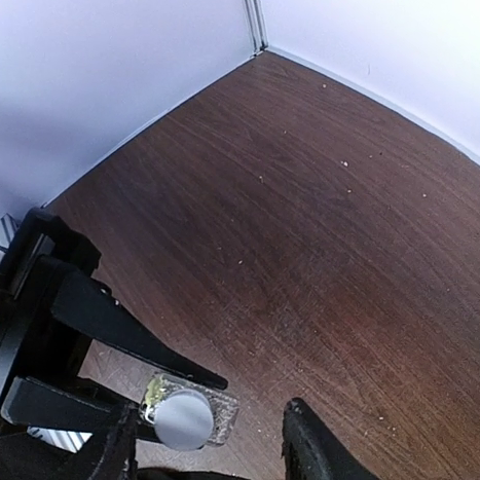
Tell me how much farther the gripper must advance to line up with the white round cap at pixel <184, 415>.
Something like 1.1 centimeters.

